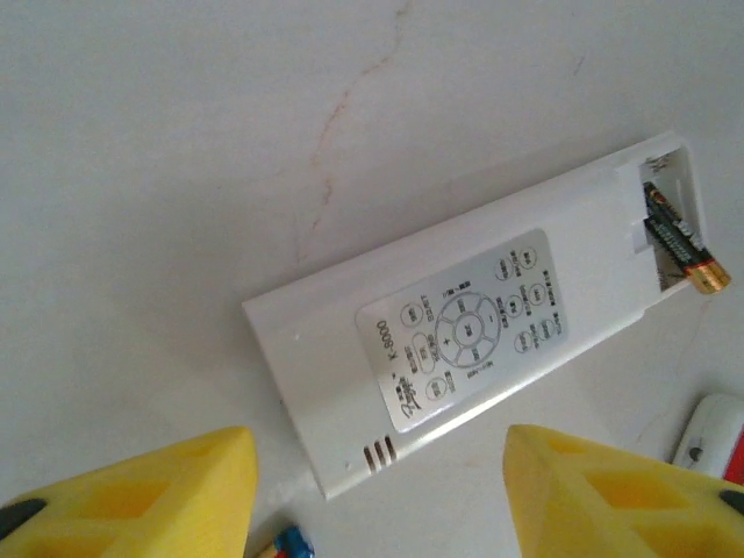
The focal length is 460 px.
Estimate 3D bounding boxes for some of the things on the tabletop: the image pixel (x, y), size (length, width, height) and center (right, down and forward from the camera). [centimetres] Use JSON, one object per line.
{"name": "white remote control", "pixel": [373, 357], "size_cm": [15.9, 5.2, 1.7], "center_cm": [4.8, -0.1, 13.8]}

